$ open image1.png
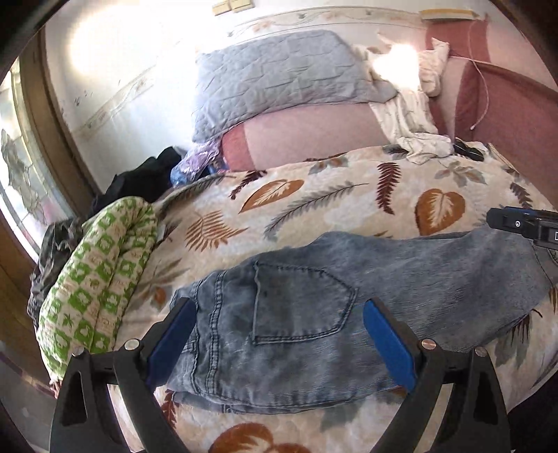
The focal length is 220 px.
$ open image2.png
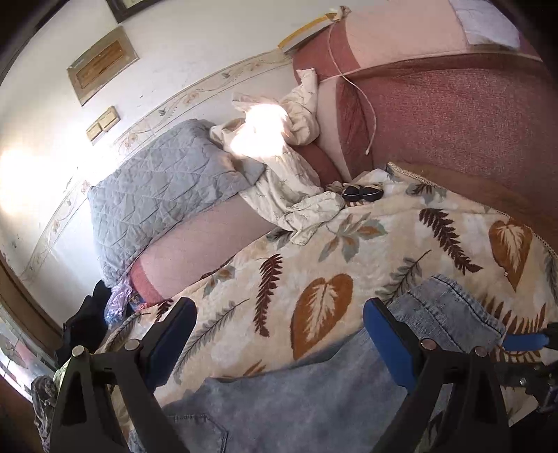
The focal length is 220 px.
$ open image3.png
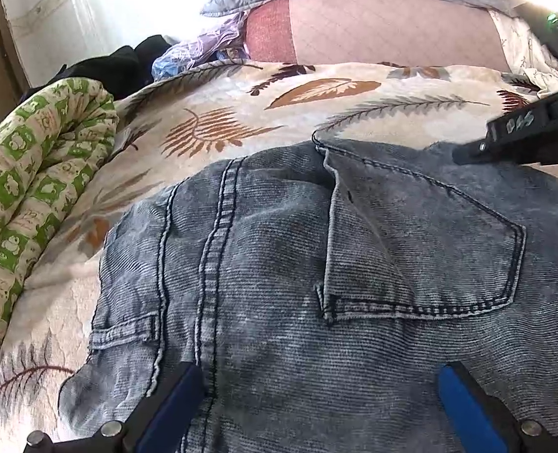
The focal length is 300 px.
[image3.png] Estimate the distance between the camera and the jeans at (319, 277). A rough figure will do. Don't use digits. One hundred eleven millimetres.
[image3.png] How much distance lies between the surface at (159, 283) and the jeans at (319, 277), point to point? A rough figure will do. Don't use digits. Seventy-four millimetres.
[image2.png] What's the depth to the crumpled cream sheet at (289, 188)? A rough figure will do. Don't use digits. Five hundred ninety-four millimetres.
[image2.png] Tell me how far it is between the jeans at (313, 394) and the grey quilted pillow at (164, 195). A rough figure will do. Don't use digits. Five hundred ninety-one millimetres.
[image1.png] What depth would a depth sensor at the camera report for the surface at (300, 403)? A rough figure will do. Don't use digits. One hundred fifty-three millimetres.
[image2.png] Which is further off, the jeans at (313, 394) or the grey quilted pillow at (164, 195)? The grey quilted pillow.
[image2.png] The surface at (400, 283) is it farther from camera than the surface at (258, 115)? No.
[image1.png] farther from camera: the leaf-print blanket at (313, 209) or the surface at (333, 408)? The leaf-print blanket at (313, 209).
